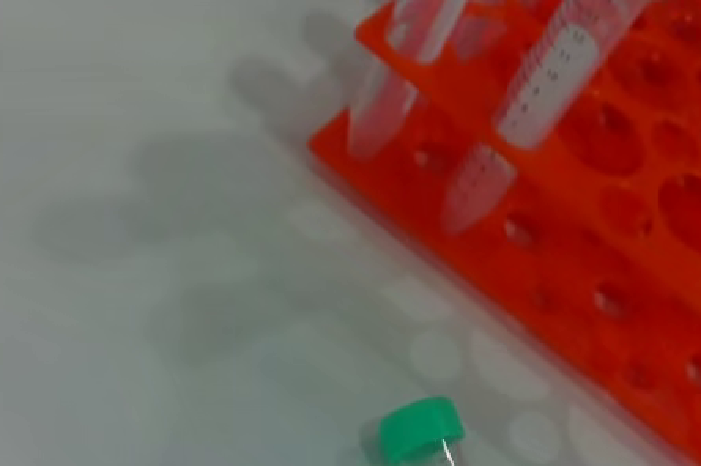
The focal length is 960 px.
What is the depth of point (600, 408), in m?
0.283
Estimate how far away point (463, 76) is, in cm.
25.2
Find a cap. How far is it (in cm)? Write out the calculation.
Location: (411, 432)
Endpoints: (379, 447), (457, 412)
Apparent size = sqrt((457 - 379)^2 + (447 - 412)^2) = 85 px
Actual size ≈ 2.2 cm
Depth = focal length * actual size / apparent size = 960 * 2.2 / 85 = 24.8 cm
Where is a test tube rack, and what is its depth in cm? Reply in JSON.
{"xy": [698, 243], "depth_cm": 27.1}
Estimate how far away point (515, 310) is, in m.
0.280
